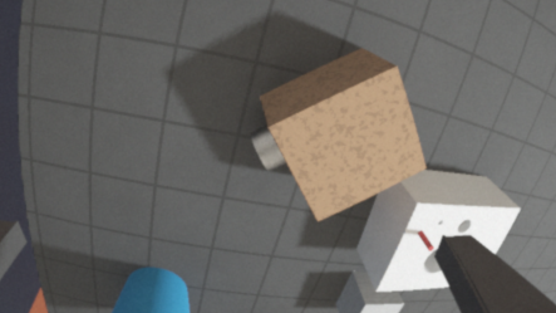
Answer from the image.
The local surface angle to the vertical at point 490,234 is 90 degrees.
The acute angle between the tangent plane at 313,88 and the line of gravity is 0 degrees.
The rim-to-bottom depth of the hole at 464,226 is 0.8 centimetres.
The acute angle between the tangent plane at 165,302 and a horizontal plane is 82 degrees.
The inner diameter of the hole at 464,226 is 1.2 centimetres.
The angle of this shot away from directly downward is 28 degrees.
